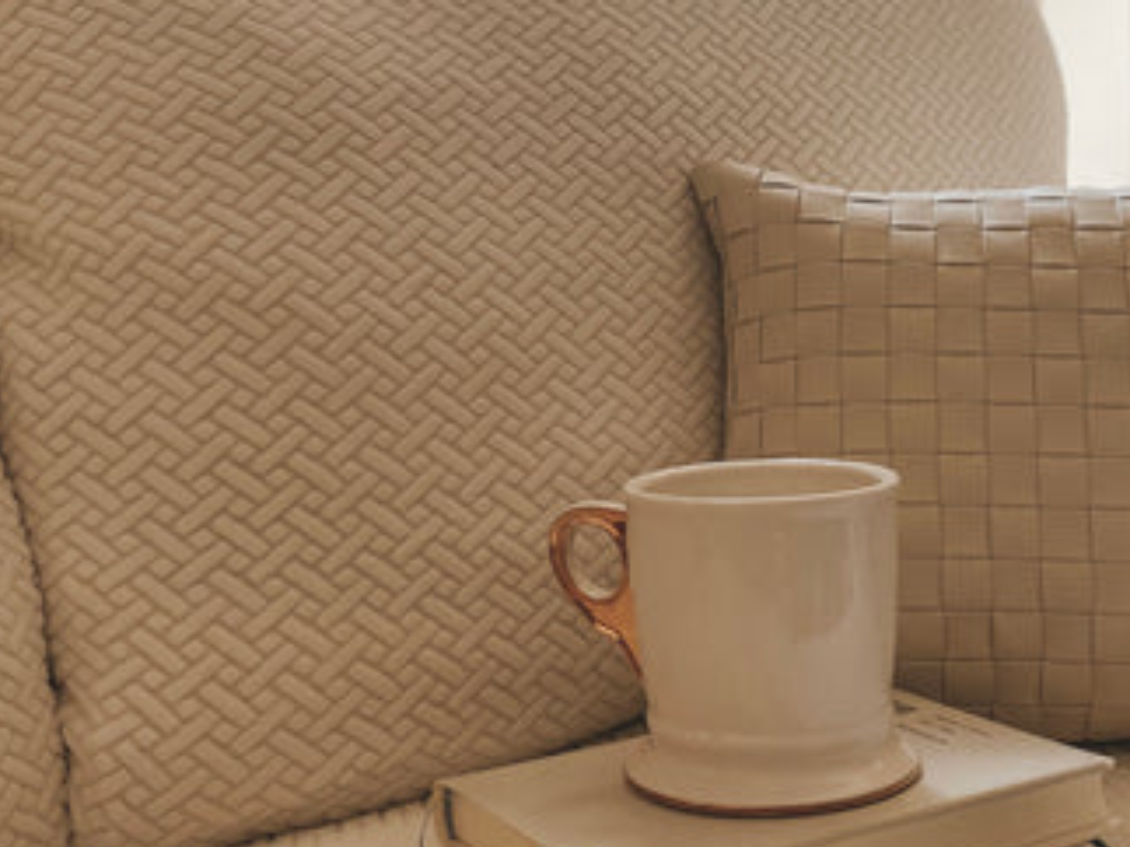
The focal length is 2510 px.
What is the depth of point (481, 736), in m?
0.954
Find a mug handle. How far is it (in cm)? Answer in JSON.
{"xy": [613, 600], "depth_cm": 86.5}
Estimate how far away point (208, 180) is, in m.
0.910
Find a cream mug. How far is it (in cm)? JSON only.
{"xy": [753, 631], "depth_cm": 80.2}
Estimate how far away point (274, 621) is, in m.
0.910
